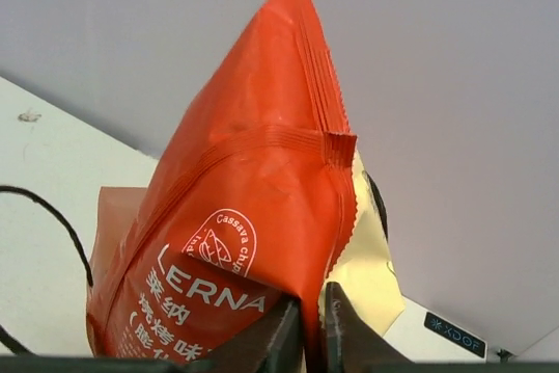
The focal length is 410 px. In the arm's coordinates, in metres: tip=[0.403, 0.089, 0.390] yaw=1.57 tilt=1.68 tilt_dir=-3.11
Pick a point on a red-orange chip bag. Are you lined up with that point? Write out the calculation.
Red-orange chip bag: at (245, 217)
Where the gripper would land, going straight down: (315, 292)
Offset right in the picture ≈ -0.031 m
Offset up in the picture ≈ 0.004 m
Picture right, in the arm's axes = (cos(yaw), sin(yaw)) = (cos(1.57), sin(1.57)) = (0.001, 1.000)
Picture up, in the arm's axes = (-sin(yaw), cos(yaw)) = (-1.000, 0.001)
Move = offset right × picture right + offset up × picture up = -0.031 × (0.001, 1.000) + 0.004 × (-1.000, 0.001) = (-0.004, -0.031) m
Target = tip + move = (0.403, 0.089) + (-0.004, -0.031) = (0.399, 0.058) m
Length of the move = √((-0.004)² + (-0.031)²) = 0.031 m
Lined up (within 0.02 m)? 0.031 ≥ 0.02, so no
